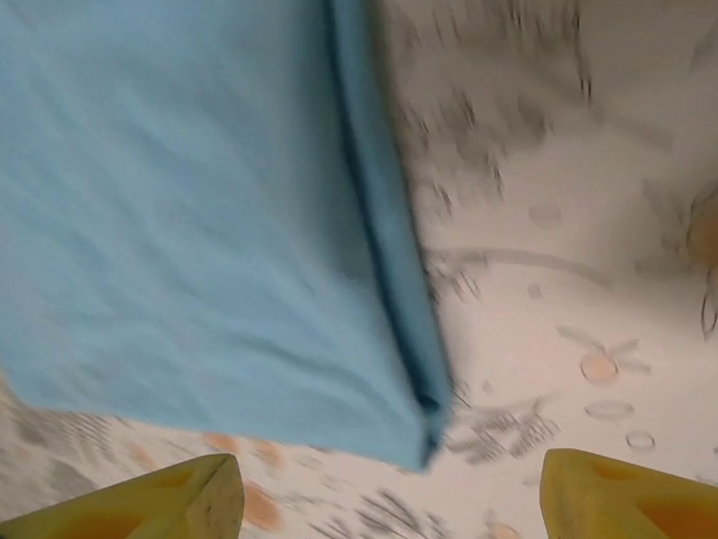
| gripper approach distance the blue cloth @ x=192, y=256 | 86 mm |
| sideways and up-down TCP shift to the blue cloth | left by 64 mm and up by 9 mm |
